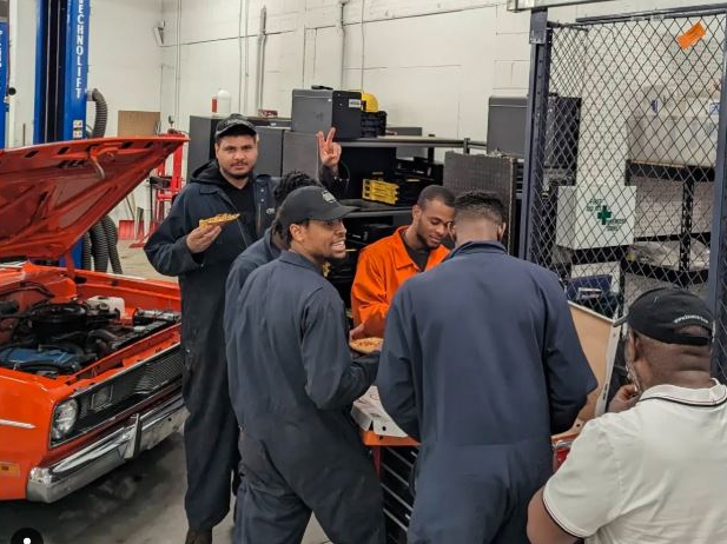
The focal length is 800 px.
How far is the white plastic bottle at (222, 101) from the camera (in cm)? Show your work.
Edges: (223, 89), (222, 116)
Physical span: about 32.6 cm
Apparent span = sqrt((223 - 222)^2 + (116 - 89)^2) = 27 px
Distance from the camera = focal length * physical span / apparent span = 800 * 32.6 / 27 = 965.9 cm
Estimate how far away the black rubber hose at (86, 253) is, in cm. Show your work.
Edges: (88, 231), (89, 270)
Physical span: about 33.6 cm
Apparent span = sqrt((89 - 88)^2 + (270 - 231)^2) = 39 px
Distance from the camera = focal length * physical span / apparent span = 800 * 33.6 / 39 = 689.2 cm
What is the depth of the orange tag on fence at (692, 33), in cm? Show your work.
Edges: (679, 45), (704, 26)
Physical span: about 13.1 cm
Apparent span = sqrt((704 - 679)^2 + (45 - 26)^2) = 31 px
Distance from the camera = focal length * physical span / apparent span = 800 * 13.1 / 31 = 338.1 cm
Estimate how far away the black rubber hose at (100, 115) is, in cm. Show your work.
Edges: (97, 88), (98, 137)
Physical span: about 38.4 cm
Apparent span = sqrt((98 - 97)^2 + (137 - 88)^2) = 49 px
Distance from the camera = focal length * physical span / apparent span = 800 * 38.4 / 49 = 626.9 cm
